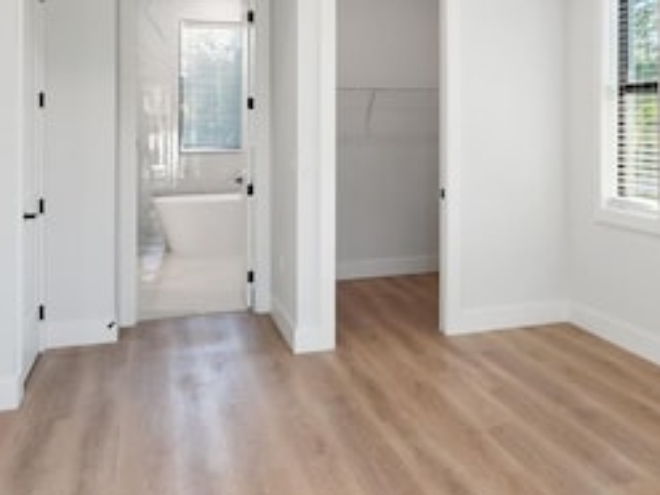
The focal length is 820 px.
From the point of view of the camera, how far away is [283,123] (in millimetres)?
5303

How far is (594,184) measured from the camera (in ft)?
16.0

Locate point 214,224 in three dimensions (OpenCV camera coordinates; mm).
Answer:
(-1009, -237, 8011)

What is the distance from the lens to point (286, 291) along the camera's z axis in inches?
212

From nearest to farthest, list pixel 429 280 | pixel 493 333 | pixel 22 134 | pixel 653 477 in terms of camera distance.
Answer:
pixel 653 477 < pixel 22 134 < pixel 493 333 < pixel 429 280

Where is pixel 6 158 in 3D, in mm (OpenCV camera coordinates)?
(-1440, -433, 4150)

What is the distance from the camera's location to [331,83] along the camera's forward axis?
15.7 ft

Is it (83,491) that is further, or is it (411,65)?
(411,65)

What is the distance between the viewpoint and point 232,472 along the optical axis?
340 cm

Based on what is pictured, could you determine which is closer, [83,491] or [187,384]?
[83,491]

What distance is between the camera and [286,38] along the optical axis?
5166mm

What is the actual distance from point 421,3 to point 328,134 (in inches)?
125

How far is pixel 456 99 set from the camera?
16.3 feet

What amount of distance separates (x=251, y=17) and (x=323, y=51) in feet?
3.94

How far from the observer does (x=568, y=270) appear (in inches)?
208

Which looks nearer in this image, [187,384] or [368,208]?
[187,384]

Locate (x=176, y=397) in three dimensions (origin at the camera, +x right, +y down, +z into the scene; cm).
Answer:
(-70, 71, 432)

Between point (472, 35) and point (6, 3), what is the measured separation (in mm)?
2514

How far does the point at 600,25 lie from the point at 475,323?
6.67 feet

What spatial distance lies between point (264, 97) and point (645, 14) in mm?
2666

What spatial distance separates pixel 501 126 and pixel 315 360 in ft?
6.00

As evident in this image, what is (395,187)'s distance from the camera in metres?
7.53

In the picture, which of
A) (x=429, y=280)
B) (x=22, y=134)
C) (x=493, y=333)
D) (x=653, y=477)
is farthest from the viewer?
(x=429, y=280)
